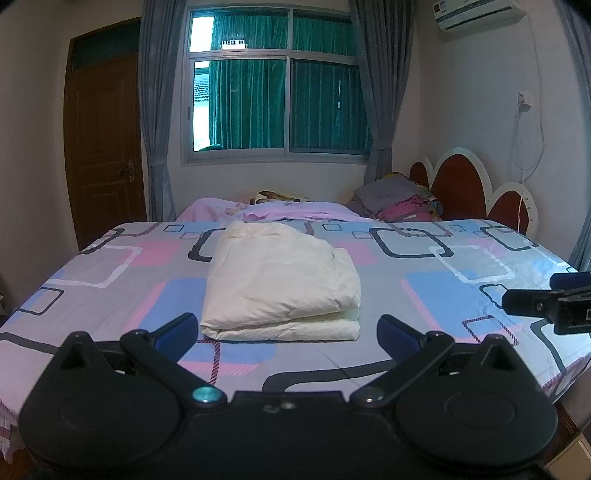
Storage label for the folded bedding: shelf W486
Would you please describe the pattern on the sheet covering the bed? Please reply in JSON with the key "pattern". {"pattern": "overlapping rounded squares and rectangles in outline and solid colour"}
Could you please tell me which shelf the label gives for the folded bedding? Shelf W486
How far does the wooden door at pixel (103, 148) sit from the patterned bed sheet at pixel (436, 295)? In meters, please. Looks like 2.54 m.
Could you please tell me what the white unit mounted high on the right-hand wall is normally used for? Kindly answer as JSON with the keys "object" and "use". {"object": "air conditioner", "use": "cooling the air in a room"}
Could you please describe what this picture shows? A bedroom with a folded cream padded item lying on a bed with a patterned sheet, in front of a window with curtains, seen from behind a black gripper.
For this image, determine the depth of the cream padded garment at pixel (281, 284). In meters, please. Roughly 0.44 m.
